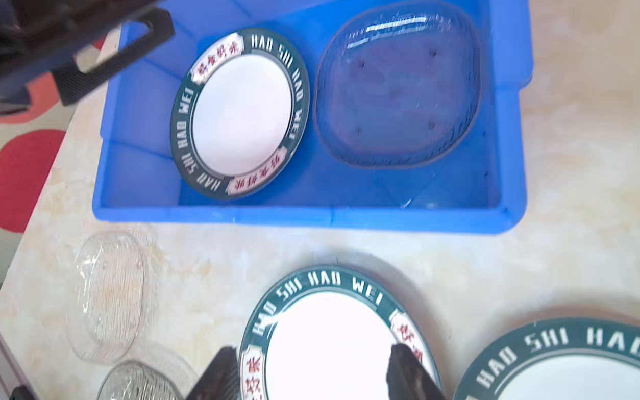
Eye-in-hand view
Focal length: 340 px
Depth-wise, how much farther is the point at [114, 236] than the point at [192, 89]? Answer: 6.0 centimeters
What depth would a depth sensor at the camera report for the point at [91, 313]? Answer: 45.4 centimeters
Say the depth of the point at [273, 113]. Answer: 35.2 centimeters
Okay, the point at [442, 248] versus the point at [196, 250]: which one's closer to the camera? Answer: the point at [442, 248]
distance from camera to the point at [212, 18]? Answer: 38.4 centimeters
